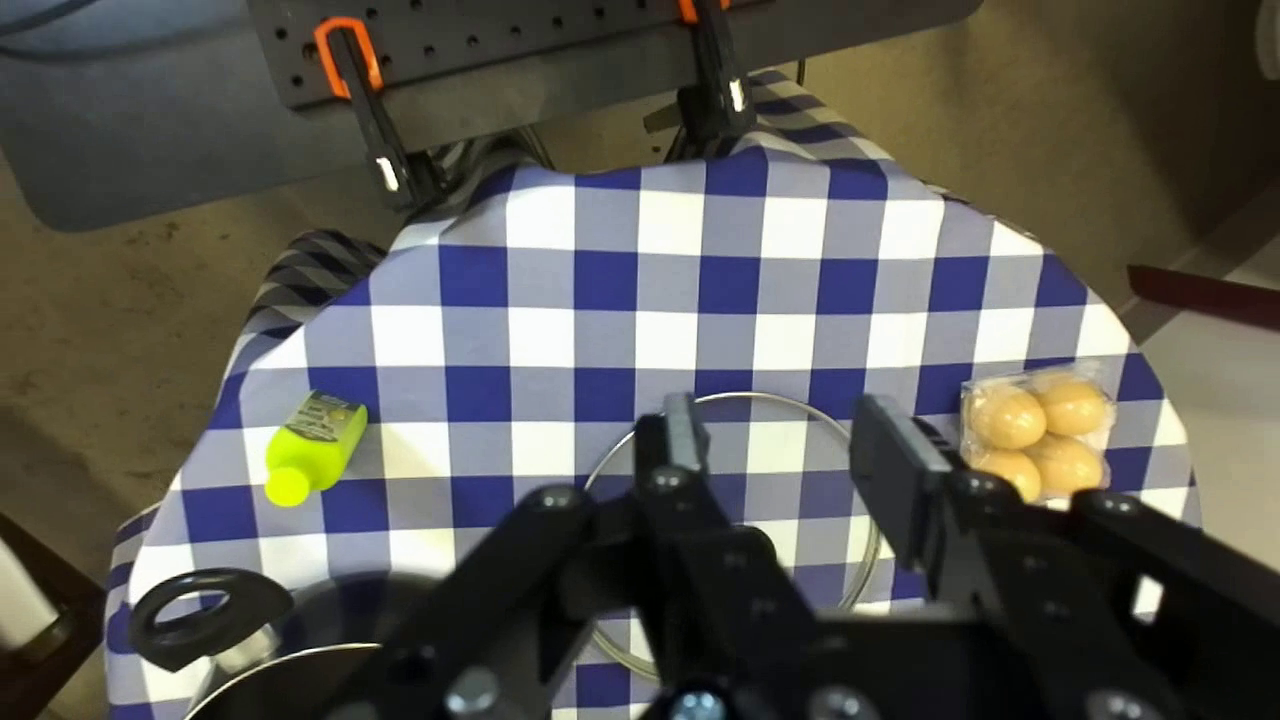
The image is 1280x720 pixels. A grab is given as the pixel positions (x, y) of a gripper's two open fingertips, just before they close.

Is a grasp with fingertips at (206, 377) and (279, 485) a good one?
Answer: No

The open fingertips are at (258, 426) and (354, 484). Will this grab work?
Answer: Yes

